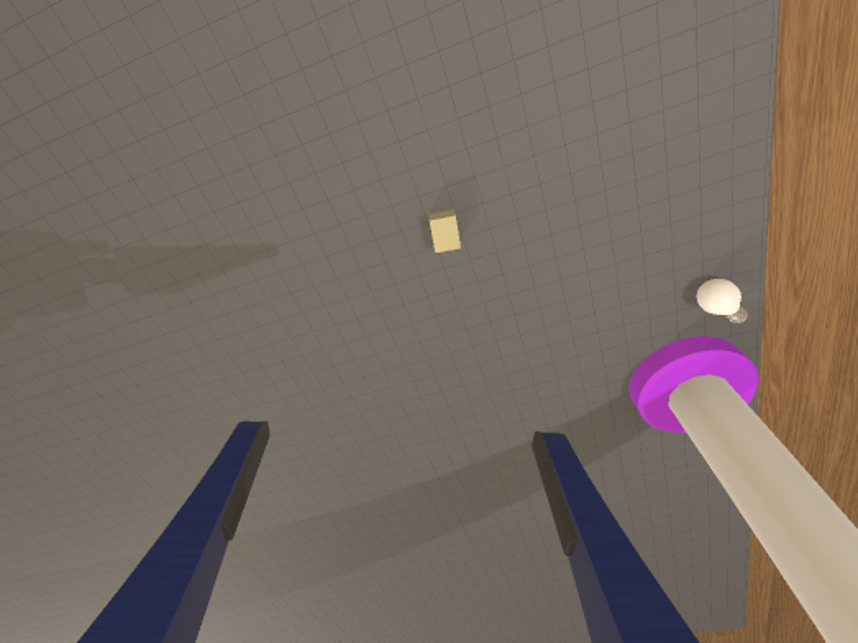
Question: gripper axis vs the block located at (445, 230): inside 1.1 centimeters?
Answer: No

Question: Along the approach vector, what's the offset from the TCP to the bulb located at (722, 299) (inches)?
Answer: 7

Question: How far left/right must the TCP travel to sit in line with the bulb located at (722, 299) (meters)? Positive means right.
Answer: 0.22

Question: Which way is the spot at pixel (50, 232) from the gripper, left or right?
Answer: left

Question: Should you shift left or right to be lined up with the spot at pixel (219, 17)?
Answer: left

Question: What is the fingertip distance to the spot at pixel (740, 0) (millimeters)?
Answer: 285

